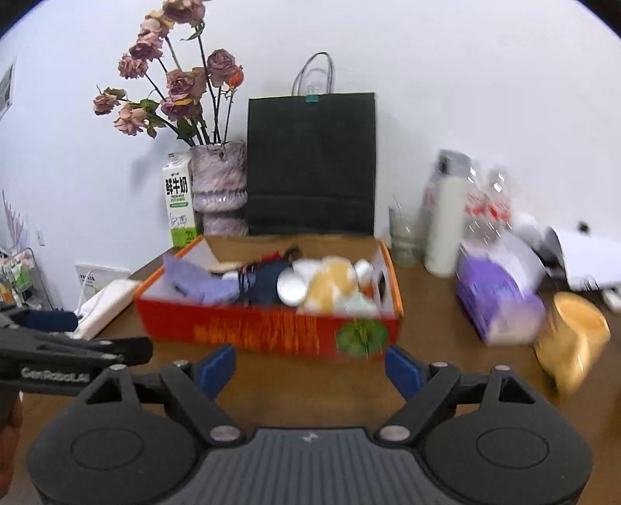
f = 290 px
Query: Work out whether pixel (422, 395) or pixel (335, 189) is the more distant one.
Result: Pixel (335, 189)
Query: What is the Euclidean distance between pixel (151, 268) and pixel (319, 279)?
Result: 0.397 m
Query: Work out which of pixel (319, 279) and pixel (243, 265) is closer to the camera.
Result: Pixel (319, 279)
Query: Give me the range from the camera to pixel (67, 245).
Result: 0.948 m
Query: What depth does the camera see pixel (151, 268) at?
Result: 0.556 m
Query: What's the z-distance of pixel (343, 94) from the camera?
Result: 0.428 m
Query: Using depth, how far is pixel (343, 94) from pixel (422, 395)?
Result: 0.503 m
